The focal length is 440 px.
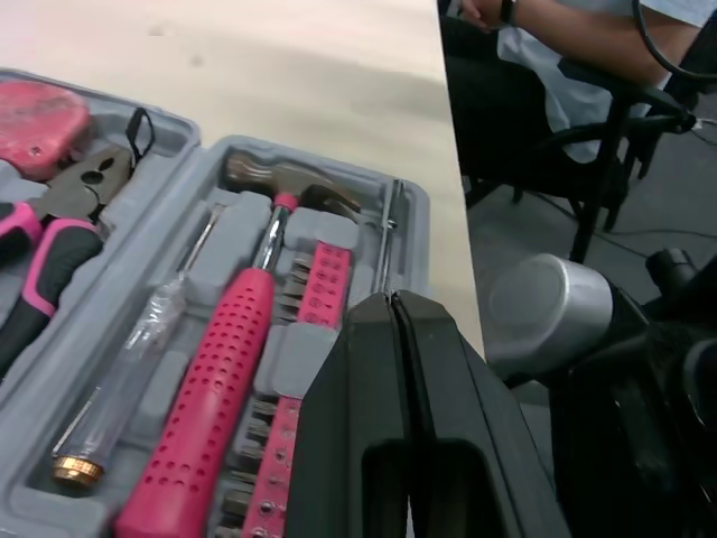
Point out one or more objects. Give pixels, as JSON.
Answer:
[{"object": "person", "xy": [560, 34]}]

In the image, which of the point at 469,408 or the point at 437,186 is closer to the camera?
the point at 469,408

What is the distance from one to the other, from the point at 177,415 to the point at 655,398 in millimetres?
227

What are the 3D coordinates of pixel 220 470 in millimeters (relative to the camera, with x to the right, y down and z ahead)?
(-43, 61, 134)

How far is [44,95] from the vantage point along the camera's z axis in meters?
0.22

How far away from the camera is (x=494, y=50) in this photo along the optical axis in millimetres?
880

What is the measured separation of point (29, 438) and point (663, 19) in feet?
2.93

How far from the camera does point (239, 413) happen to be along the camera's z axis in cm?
14.7

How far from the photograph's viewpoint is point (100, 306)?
15.4cm

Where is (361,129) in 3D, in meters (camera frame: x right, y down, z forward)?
(0.001, -0.102, 0.311)

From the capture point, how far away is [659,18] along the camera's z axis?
0.66 m

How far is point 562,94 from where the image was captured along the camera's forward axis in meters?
0.83

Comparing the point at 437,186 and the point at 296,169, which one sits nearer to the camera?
the point at 296,169

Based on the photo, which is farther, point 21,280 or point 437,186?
point 437,186

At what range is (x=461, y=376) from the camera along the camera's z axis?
0.07 metres

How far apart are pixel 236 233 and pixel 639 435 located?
221 millimetres

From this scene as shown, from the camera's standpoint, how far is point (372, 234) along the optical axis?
0.731ft

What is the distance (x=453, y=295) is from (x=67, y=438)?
0.548 feet
